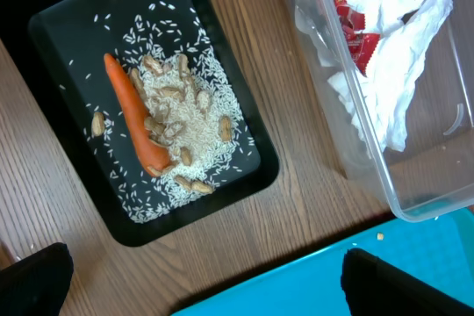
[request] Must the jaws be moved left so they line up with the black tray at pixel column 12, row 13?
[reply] Yes
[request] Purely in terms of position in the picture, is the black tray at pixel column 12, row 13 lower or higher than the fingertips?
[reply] In the picture, the black tray at pixel column 12, row 13 appears higher than the fingertips.
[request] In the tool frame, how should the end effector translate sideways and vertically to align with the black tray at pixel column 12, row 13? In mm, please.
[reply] Shift 199 mm to the left and 79 mm up.
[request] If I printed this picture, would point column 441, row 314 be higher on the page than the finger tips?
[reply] No.
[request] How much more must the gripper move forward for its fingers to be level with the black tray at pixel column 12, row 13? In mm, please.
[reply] 251 mm along the approach axis.
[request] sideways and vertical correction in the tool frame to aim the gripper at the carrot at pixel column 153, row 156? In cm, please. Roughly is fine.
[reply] To center the carrot at pixel column 153, row 156 on the tool axis, the gripper moves 6 cm to the left and 6 cm down.
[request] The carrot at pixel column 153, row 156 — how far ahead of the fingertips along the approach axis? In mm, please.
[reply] 203 mm forward.
